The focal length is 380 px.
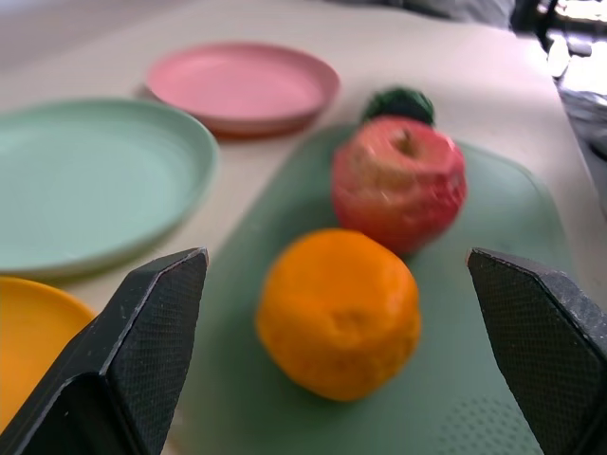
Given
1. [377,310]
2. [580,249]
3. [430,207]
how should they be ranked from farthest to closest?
[580,249] > [430,207] > [377,310]

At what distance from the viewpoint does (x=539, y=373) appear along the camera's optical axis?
0.072 metres

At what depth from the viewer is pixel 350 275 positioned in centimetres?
14.8

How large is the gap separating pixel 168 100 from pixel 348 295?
0.944 ft

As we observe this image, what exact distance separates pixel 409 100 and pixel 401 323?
19.8cm

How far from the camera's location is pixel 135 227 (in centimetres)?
23.8

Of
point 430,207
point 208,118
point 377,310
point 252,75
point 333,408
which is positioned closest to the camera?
point 377,310

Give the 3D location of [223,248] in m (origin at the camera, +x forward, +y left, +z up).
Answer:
(0.231, 0.050, -0.012)

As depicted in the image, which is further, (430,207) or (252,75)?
(252,75)

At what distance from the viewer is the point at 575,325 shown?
0.204ft

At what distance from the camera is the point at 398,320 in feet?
0.459

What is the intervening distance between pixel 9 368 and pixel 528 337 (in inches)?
8.09

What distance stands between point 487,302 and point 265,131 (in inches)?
10.61

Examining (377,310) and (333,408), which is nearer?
(377,310)

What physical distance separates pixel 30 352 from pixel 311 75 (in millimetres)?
366

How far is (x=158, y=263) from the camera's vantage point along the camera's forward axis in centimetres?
8.0

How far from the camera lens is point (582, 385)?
6.0cm

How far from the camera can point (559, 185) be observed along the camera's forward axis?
308 mm

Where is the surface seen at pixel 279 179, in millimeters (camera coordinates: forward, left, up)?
(287, 19, 38)

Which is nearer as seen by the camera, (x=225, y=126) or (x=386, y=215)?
(x=386, y=215)

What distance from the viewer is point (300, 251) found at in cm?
15.9

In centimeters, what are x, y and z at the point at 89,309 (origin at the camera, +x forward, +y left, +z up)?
(17.7, 10.3, -3.9)
